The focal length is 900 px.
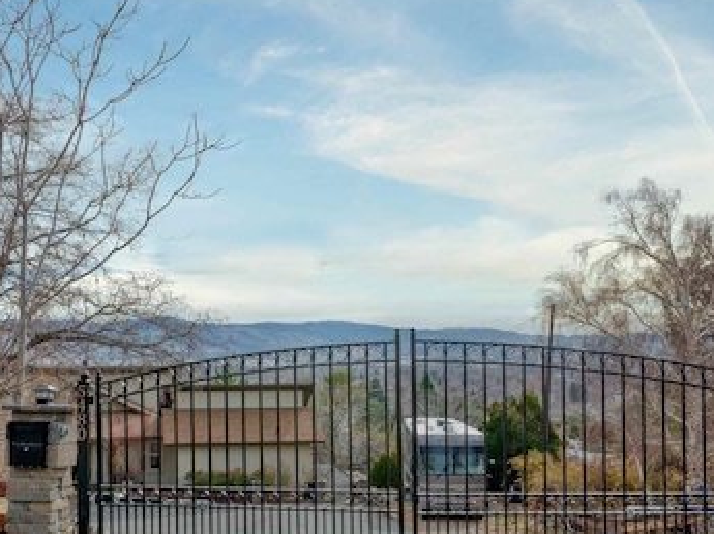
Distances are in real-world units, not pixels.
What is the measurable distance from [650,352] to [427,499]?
21.6 meters

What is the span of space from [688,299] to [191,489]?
21939 millimetres

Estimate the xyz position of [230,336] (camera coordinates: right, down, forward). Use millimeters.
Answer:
(-2328, 1285, 16459)

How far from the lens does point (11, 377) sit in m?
11.3

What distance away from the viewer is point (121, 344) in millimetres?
15160

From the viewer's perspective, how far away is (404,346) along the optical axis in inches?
298

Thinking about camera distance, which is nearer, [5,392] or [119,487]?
[119,487]

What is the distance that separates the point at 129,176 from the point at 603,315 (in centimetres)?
1976

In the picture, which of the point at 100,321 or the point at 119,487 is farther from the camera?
the point at 100,321

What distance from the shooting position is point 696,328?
85.6 feet

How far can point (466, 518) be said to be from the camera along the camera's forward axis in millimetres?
7891

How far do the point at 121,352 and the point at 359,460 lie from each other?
33.7ft

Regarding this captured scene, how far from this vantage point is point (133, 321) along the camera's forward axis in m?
15.4

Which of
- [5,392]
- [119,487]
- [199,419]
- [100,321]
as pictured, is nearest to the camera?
[119,487]

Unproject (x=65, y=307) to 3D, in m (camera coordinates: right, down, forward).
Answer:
(-4.54, 0.63, 13.85)

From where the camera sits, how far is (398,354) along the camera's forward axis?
719 centimetres

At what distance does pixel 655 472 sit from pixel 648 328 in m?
7.03

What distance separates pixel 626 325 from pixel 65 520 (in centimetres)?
2323

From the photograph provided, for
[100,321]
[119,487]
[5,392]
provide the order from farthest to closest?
[100,321] → [5,392] → [119,487]

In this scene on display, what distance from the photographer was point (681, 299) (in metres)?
27.0

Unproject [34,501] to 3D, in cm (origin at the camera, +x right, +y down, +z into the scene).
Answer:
(-246, 179, 668)

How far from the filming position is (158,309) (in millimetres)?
15622
